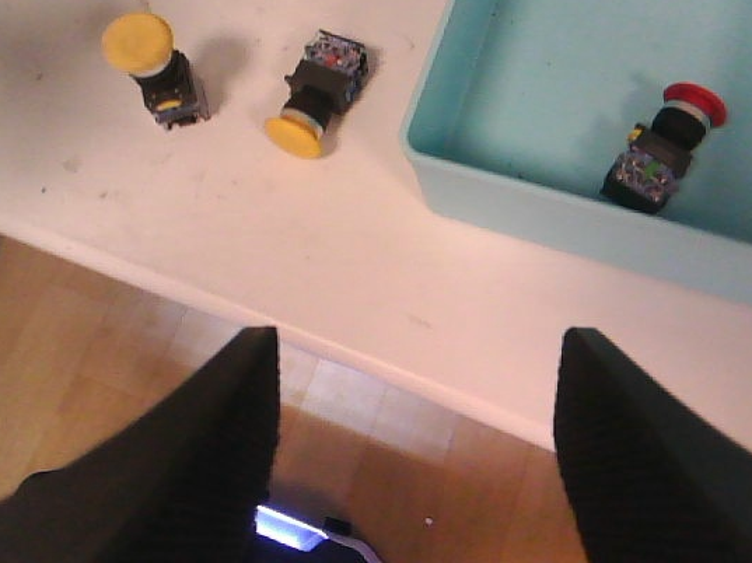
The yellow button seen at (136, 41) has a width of 4 cm.
